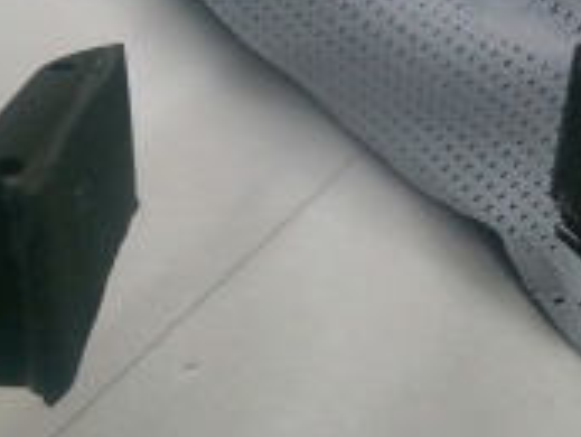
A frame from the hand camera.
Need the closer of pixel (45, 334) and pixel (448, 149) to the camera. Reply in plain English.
Pixel (45, 334), it seems.
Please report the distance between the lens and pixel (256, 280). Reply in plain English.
About 16.3 cm from the camera.
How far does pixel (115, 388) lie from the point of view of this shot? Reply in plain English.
About 14.5 cm.
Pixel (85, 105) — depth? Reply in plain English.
9.0 cm or so.
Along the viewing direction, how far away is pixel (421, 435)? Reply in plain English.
Estimated at 16.0 cm.
